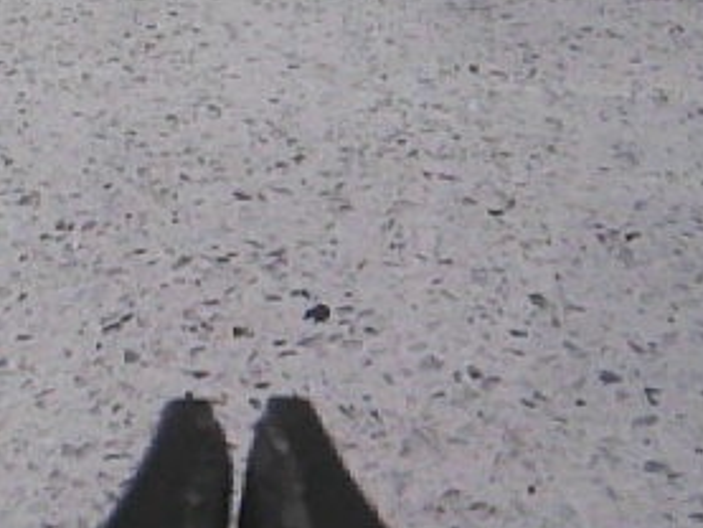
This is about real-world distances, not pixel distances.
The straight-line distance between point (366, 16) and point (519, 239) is 3.1 in.
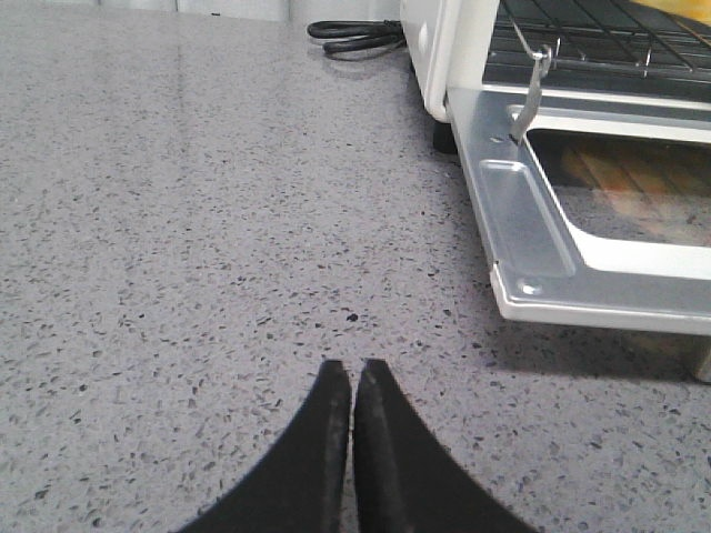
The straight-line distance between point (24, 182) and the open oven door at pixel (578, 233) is 9.4 in.
